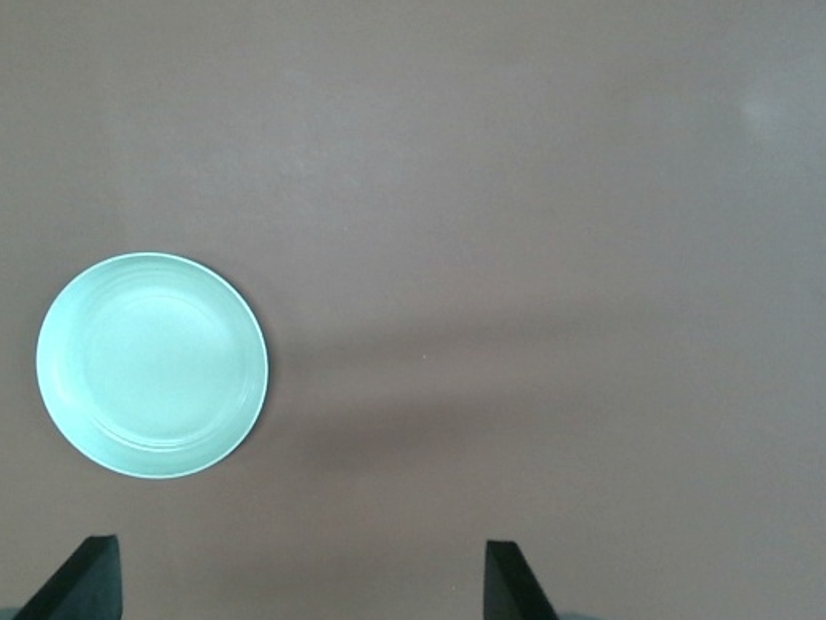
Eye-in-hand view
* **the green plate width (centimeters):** 19.9
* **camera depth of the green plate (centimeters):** 55.0
